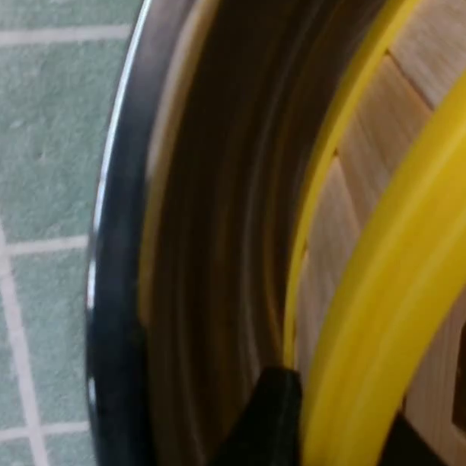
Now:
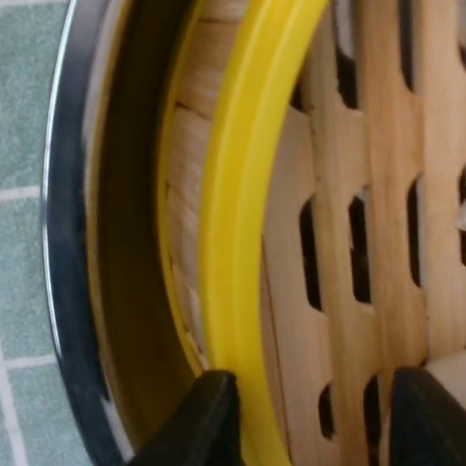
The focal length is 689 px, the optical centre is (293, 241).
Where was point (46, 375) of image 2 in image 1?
[83, 439]
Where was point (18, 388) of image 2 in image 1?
[55, 456]
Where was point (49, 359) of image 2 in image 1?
[87, 422]
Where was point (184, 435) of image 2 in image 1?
on the gripper
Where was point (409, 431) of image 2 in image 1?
on the gripper
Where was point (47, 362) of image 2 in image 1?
[85, 426]
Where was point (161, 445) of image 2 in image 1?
on the gripper
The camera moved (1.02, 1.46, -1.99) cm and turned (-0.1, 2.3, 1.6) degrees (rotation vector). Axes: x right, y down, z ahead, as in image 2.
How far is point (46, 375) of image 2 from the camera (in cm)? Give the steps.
Same point in image 1: (83, 439)
Lens distortion: small
Corrected for the turn = (83, 439) rotated by (0.1, -2.3, -1.6) degrees = (58, 447)
Disparity in y = 447 − 375 = 72 px
Pixels from centre = 447 − 241 = 206 px
Depth = (focal length × move down − pixels from centre × move ahead) / disparity = (689 × 1.46 − 206 × (-1.99)) / 72 = (1005.94 − (-409.94)) / 72 = 1415.88 / 72 = 19.7 cm
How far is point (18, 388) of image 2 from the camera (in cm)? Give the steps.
Same point in image 1: (55, 456)
Lens distortion: small
Corrected for the turn = (55, 456) rotated by (0.1, -2.3, -1.6) degrees = (30, 465)
Disparity in y = 465 − 388 = 77 px
Pixels from centre = 465 − 241 = 224 px
Depth = (focal length × move down − pixels from centre × move ahead) / disparity = (689 × 1.46 − 224 × (-1.99)) / 77 = (1005.94 − (-445.76)) / 77 = 1451.7 / 77 = 18.9 cm
